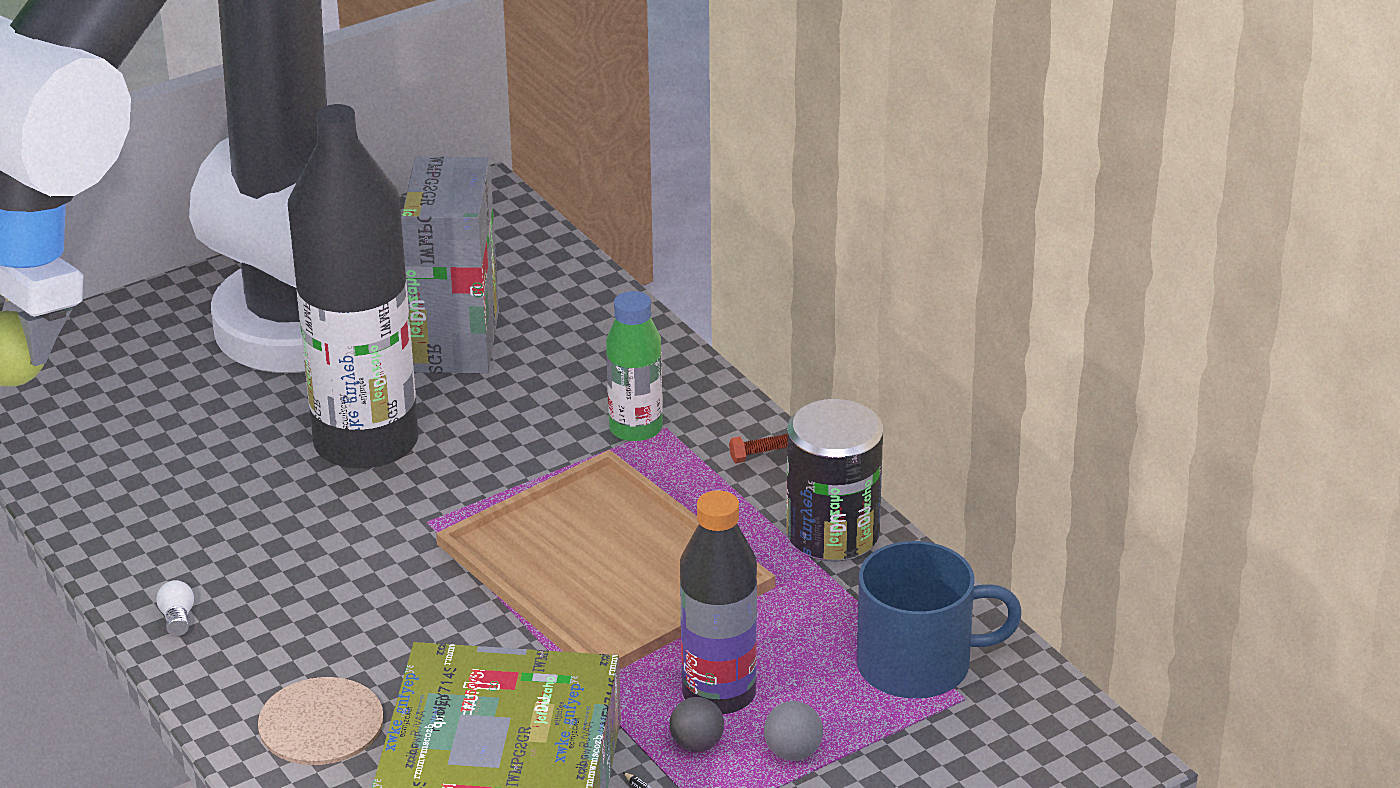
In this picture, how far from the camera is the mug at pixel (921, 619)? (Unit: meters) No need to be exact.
2.1 m
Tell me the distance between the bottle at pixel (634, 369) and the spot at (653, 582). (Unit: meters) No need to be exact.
0.2 m
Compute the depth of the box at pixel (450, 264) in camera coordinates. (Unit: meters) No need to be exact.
2.5 m
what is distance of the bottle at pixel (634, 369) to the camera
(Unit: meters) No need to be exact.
2.4 m
